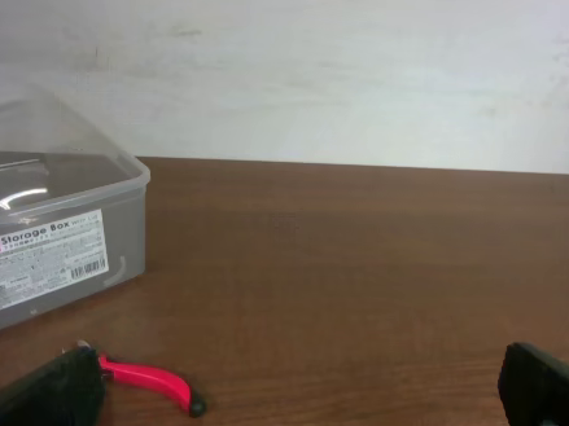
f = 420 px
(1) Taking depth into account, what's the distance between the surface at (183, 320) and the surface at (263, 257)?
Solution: 11.0cm.
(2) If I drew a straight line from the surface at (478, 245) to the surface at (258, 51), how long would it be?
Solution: 36.6cm.
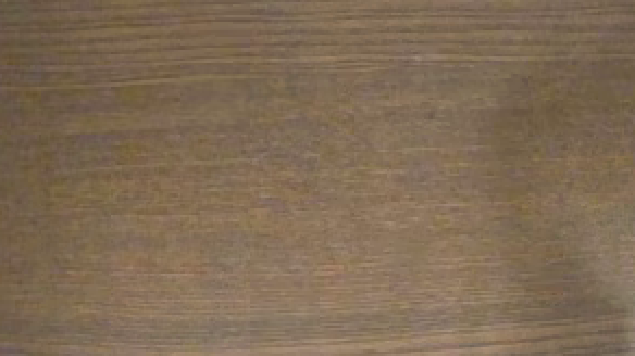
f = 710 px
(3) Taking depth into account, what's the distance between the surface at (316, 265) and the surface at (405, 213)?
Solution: 5.4cm.
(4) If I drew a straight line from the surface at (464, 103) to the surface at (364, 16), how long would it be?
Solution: 7.1cm.
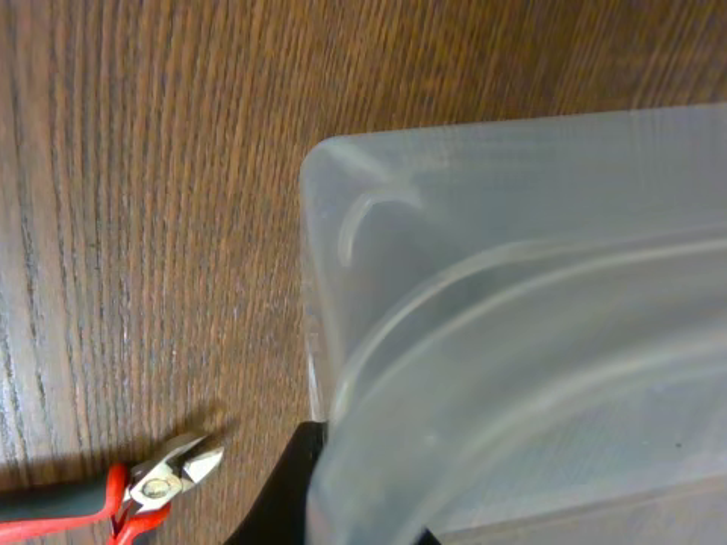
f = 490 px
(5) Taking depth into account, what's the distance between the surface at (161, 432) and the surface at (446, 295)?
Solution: 9.7cm.
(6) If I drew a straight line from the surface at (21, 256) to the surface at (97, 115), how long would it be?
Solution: 4.0cm.
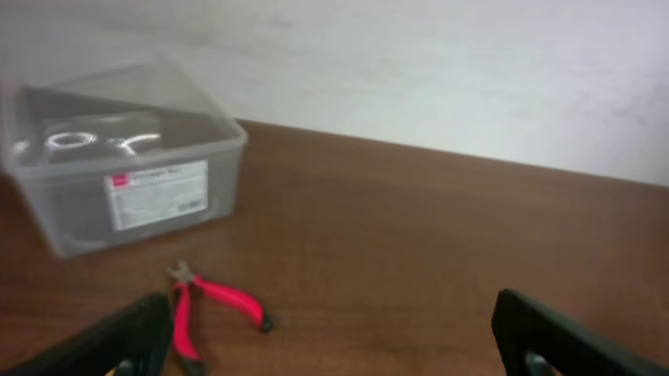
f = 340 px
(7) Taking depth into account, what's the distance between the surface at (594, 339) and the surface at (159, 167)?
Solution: 29.9cm.
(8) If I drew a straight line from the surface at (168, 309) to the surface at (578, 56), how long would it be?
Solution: 71.3cm.
